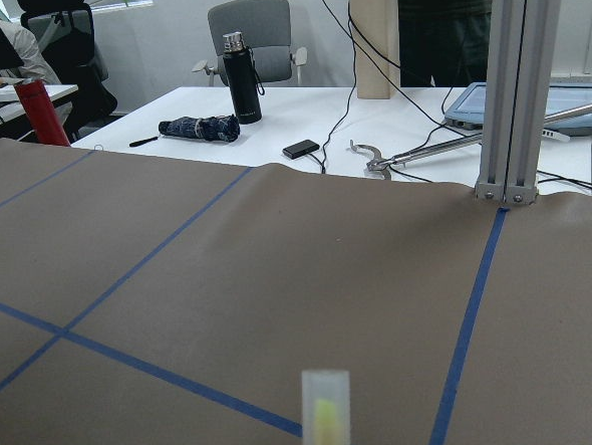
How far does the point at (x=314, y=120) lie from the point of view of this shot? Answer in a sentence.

The camera sees the point at (x=314, y=120) at a depth of 1.207 m.

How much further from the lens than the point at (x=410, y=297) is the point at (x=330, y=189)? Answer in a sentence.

The camera's distance to the point at (x=330, y=189) is greater than its distance to the point at (x=410, y=297) by 0.212 m.

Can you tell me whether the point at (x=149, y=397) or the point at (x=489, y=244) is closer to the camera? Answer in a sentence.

Weighing the point at (x=149, y=397) against the point at (x=489, y=244) for camera distance, the nearer is the point at (x=149, y=397).

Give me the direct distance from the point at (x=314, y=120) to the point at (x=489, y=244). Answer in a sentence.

The estimated distance from the point at (x=489, y=244) to the point at (x=314, y=120) is 0.761 m.

